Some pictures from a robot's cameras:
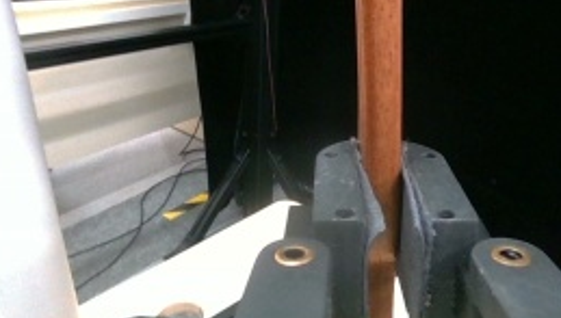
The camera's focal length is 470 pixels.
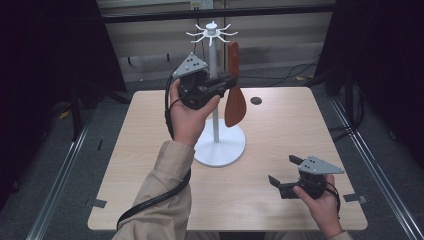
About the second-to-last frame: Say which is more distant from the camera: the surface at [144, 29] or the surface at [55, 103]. The surface at [55, 103] is further.
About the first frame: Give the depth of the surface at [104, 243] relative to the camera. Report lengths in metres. Maybe 1.66 metres.
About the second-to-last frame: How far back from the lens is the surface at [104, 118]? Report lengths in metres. I'd estimate 1.66 metres.
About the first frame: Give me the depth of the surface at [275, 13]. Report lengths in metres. About 1.39 metres from the camera.
